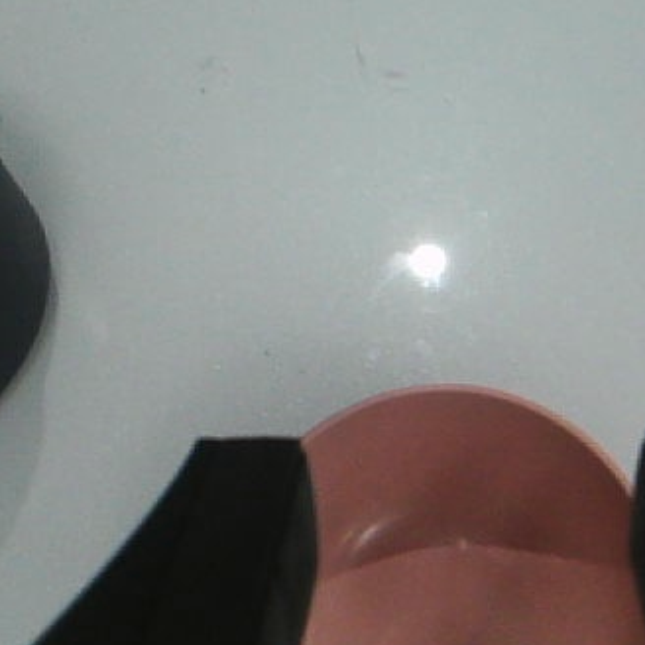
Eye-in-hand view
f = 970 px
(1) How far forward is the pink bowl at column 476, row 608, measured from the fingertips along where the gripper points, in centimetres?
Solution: 16 cm
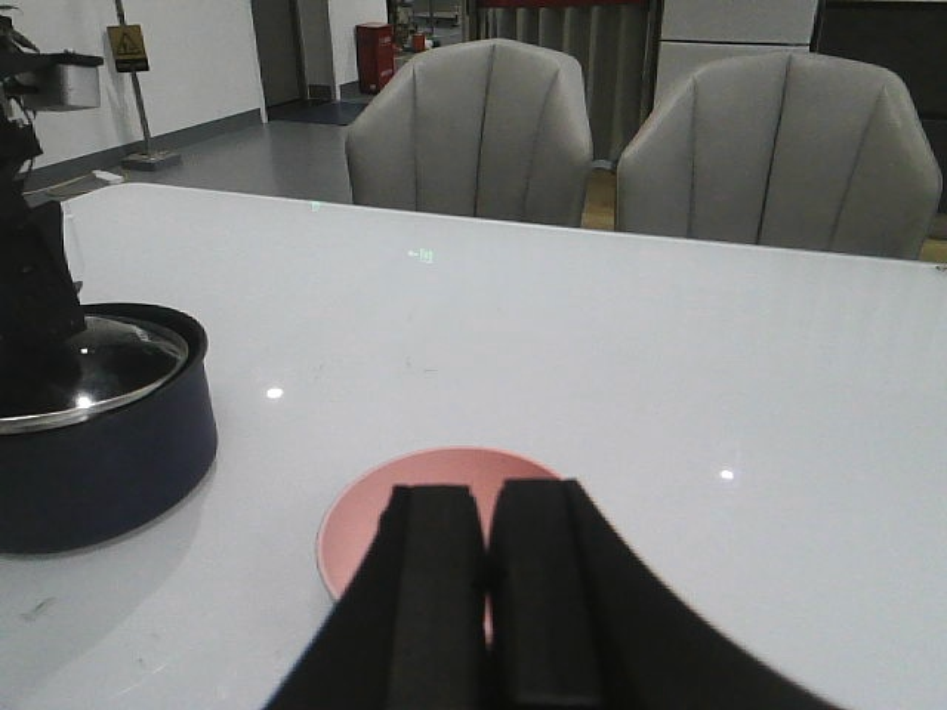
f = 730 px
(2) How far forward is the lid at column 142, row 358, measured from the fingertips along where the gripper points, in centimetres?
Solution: 30 cm
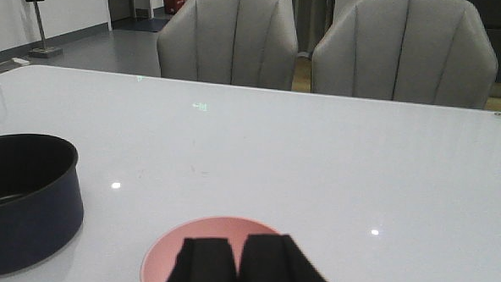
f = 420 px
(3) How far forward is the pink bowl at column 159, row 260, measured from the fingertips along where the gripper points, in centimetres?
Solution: 22 cm
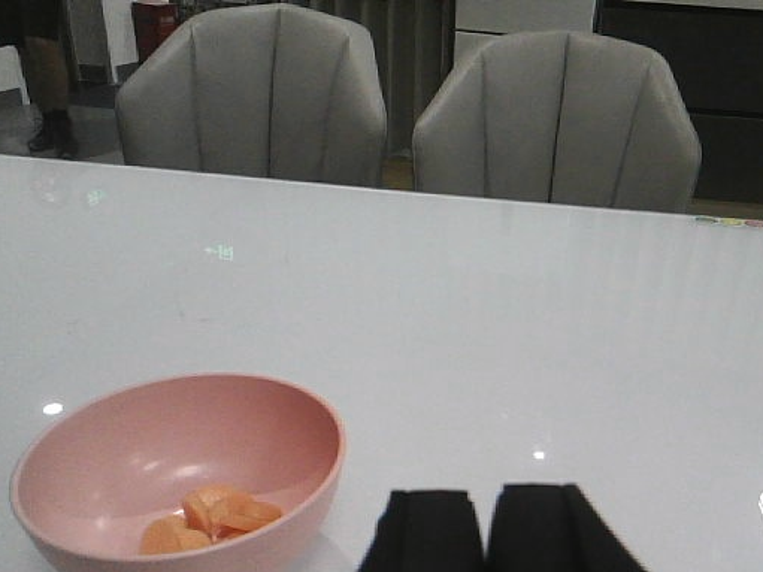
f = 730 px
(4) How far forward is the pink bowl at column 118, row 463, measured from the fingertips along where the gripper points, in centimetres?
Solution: 21 cm
